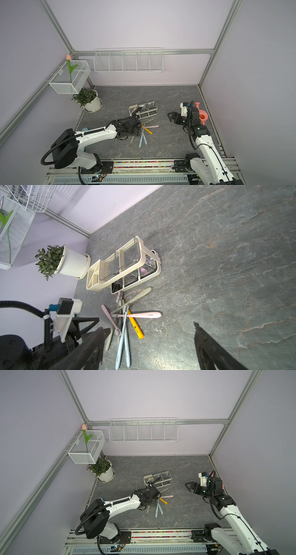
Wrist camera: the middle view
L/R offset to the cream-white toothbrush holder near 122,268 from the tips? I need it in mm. Left 71 mm
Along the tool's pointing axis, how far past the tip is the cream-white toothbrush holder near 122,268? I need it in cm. 19 cm
